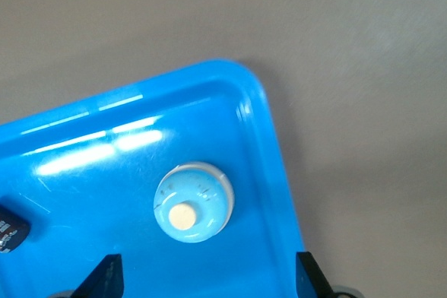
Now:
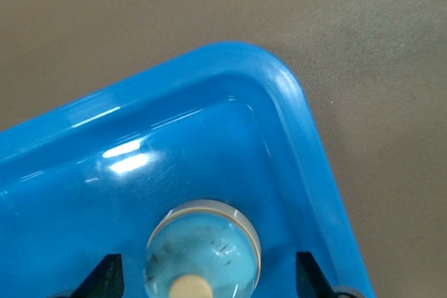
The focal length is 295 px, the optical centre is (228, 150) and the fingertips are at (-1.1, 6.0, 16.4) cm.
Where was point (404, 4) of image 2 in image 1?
[345, 42]
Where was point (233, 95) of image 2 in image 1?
[222, 94]
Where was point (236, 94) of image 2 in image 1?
[224, 94]
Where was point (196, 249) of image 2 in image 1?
[188, 189]
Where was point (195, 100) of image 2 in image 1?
[196, 95]
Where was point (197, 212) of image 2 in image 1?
[192, 168]
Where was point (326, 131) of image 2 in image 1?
[284, 124]
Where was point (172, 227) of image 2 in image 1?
[175, 175]
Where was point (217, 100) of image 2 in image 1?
[211, 96]
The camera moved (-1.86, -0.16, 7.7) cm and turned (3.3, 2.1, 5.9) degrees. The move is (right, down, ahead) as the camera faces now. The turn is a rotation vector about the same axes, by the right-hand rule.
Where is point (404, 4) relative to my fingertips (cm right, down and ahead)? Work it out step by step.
Match in image 1: (345, 42)
Lens distortion: small
Without the rotation = (345, 42) rotated by (-3.3, -2.1, -5.9) degrees = (320, 52)
Parallax in x = 320 - 404 = -84 px
Pixels from centre = 320 - 228 = 92 px
Depth = (focal length · move right - pixels from centre · move ahead) / parallax = (295 · (-1.86) - 92 · 7.7) / (-84) = (-548.7 - 708.4) / (-84) = -1257.1 / (-84) = 15.0 cm
Right of the camera ≈ 9.0 cm
Down from the camera ≈ -7.6 cm
Offset = (right, down, depth) - fingertips = (9.0, -7.6, 15.0) - (-1.1, 6.0, 16.4) = (10.1, -13.6, -1.4) cm
Between the fingers? no
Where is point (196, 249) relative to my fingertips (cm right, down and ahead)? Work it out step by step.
Match in image 1: (188, 189)
Lens distortion: small
Without the rotation = (188, 189) rotated by (-3.3, -2.1, -5.9) degrees = (182, 211)
Parallax in y = 211 - 249 = -38 px
Pixels from centre = 211 - 150 = 61 px
Depth = (focal length · move down - pixels from centre · move ahead) / parallax = (295 · (-0.16) - 61 · 7.7) / (-38) = (-47.2 - 469.7) / (-38) = -516.9 / (-38) = 13.6 cm
Right of the camera = (x - centre x) · depth / focal length = (196 - 228) · 13.6 / 295 = -1.5 cm
Down from the camera = (y - centre y) · depth / focal length = (249 - 150) · 13.6 / 295 = 4.6 cm
Offset = (right, down, depth) - fingertips = (-1.5, 4.6, 13.6) - (-1.1, 6.0, 16.4) = (-0.4, -1.4, -2.8) cm
Between the fingers? maybe
